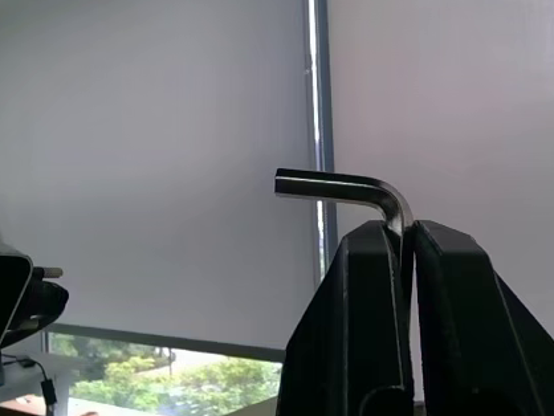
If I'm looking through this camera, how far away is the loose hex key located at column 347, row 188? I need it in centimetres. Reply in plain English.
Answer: Around 10cm.
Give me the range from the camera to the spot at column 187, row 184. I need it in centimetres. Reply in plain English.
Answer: Somewhere near 90cm.
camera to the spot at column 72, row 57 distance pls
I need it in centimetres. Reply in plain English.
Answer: Depth: 105cm.
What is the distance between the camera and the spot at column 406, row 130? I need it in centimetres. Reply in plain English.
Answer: The camera is 67cm from the spot at column 406, row 130.
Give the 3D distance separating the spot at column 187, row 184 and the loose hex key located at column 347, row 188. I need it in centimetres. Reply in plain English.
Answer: Roughly 81cm in a straight line.
